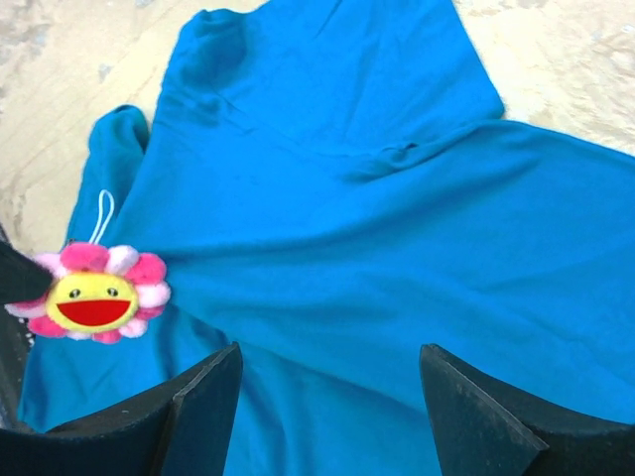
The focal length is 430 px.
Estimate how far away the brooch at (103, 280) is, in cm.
21.2
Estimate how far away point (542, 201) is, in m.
0.227
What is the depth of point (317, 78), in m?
0.290
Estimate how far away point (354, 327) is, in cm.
25.5
